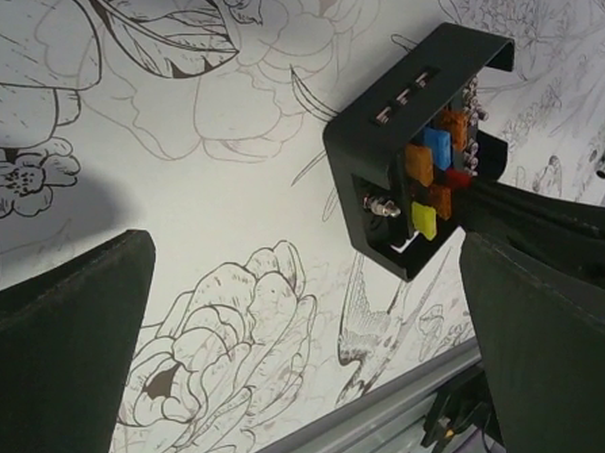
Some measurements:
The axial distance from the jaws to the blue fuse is 6.7 centimetres.
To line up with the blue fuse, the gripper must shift right.
